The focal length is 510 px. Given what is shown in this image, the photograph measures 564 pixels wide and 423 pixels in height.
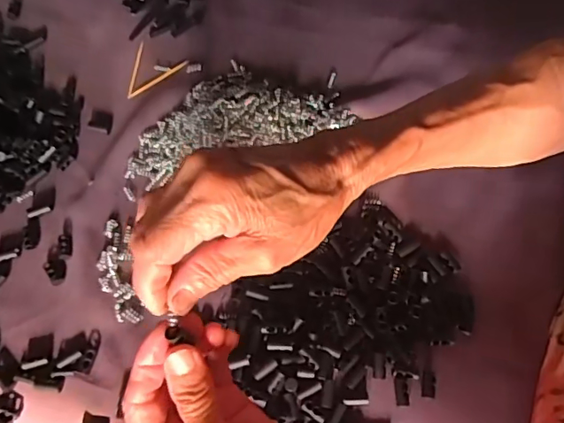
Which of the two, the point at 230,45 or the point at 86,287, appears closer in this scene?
the point at 86,287

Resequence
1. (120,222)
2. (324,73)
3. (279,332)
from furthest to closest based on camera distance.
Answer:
(324,73)
(120,222)
(279,332)

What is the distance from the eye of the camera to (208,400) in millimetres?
245

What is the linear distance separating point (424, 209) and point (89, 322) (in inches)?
10.68

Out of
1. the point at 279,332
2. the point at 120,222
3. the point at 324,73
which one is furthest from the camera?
the point at 324,73

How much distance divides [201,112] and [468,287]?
9.89 inches

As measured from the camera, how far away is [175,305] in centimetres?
23.7

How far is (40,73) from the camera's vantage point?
45.2cm

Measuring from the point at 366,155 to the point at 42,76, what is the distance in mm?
335

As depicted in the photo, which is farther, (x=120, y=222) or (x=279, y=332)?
(x=120, y=222)

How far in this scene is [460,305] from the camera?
1.229ft

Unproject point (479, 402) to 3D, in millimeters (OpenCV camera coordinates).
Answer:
(137, 132, 354)

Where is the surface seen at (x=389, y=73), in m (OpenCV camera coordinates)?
(0.095, -0.122, 0.453)

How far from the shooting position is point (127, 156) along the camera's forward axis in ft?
1.383

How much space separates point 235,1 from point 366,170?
0.304 metres

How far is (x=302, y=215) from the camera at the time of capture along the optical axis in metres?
0.233

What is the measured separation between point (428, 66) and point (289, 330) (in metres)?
0.262

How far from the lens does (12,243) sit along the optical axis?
394 millimetres

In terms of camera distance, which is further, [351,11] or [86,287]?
[351,11]

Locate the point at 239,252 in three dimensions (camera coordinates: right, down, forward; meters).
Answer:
(-0.019, 0.019, 0.233)

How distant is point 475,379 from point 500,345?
0.031 metres

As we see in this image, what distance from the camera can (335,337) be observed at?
0.364 meters

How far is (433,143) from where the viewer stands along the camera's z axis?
0.280m
